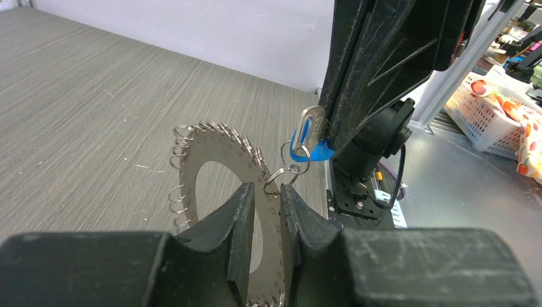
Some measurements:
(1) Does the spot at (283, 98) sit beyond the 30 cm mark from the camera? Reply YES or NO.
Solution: YES.
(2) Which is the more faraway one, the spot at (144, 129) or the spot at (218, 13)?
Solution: The spot at (218, 13).
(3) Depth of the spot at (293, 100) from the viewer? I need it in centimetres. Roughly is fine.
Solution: 63 cm.
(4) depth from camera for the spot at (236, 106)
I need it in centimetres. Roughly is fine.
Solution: 54 cm.
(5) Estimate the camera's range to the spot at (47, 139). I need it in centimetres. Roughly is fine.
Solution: 36 cm.
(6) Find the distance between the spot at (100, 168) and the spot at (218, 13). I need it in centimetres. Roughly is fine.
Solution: 44 cm.
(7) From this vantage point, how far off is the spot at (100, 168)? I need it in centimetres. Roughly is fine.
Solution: 35 cm.
